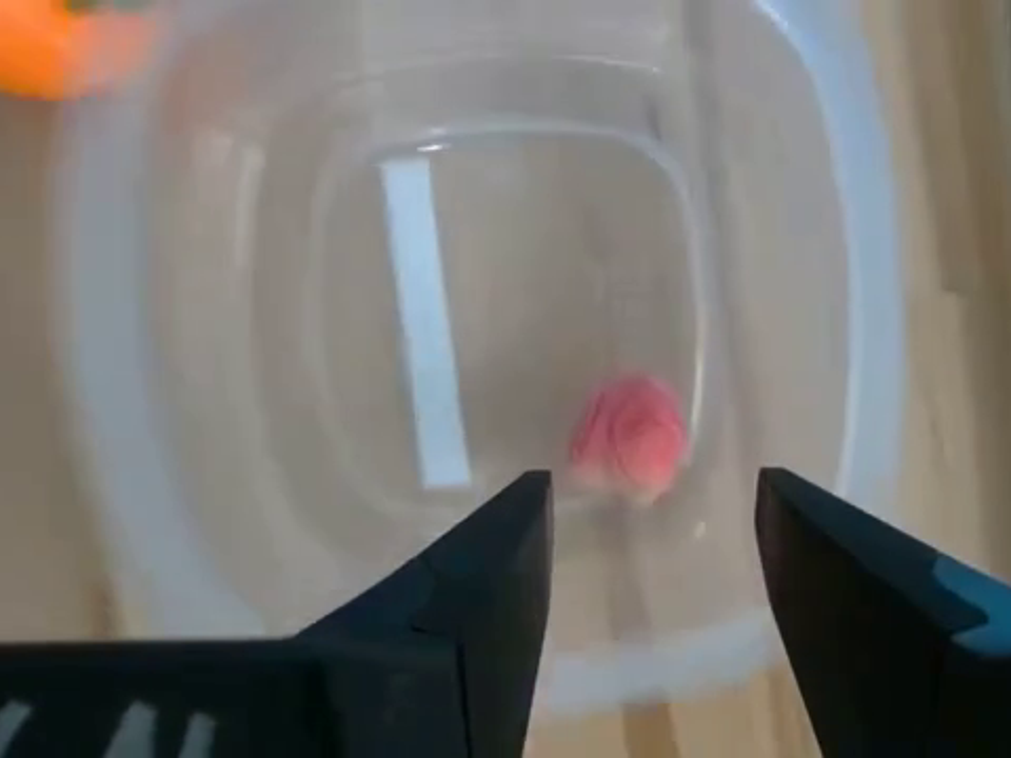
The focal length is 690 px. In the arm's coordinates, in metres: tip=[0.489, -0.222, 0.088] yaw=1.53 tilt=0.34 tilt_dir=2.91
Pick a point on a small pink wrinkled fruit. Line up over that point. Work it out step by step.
Small pink wrinkled fruit: at (630, 439)
Spot straight below the gripper: (619, 444)
Offset right in the image ≈ 0.003 m
Offset up in the image ≈ 0.002 m
Image right, in the arm's axes = (cos(yaw), sin(yaw)) = (cos(1.53), sin(1.53)) = (0.041, 0.999)
Image up, in the arm's axes = (-sin(yaw), cos(yaw)) = (-0.999, 0.041)
Move = offset right * image right + offset up * image up = 0.003 * (0.041, 0.999) + 0.002 * (-0.999, 0.041) = (-0.002, 0.003) m
Target = tip + move = (0.489, -0.222) + (-0.002, 0.003) = (0.487, -0.219) m
Length of the move = sqrt((-0.002)^2 + 0.003^2) = 0.004 m
Already lined up (within 0.02 m)? 0.004 < 0.02, so yes
